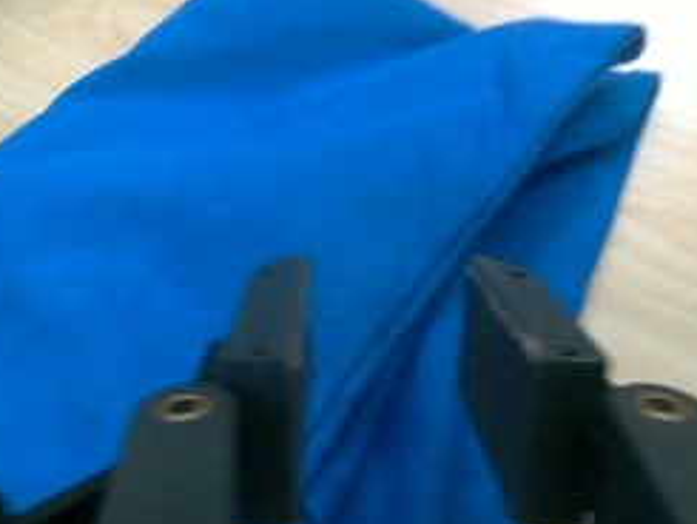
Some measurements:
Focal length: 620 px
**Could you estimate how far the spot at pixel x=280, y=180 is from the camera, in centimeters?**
17.4 centimeters.

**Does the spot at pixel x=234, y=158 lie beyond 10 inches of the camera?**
No.

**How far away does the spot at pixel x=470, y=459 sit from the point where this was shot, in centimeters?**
11.7 centimeters.

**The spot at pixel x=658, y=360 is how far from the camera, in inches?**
6.0 inches.

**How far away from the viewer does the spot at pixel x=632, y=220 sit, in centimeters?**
17.7 centimeters.

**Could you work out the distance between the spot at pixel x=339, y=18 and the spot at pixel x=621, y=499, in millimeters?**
182 millimeters.

